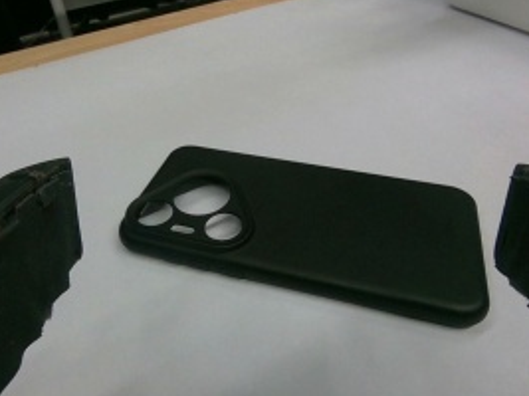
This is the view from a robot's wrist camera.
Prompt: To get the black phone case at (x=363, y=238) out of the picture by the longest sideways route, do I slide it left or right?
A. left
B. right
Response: A

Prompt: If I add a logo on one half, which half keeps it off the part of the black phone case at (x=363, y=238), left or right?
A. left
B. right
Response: A

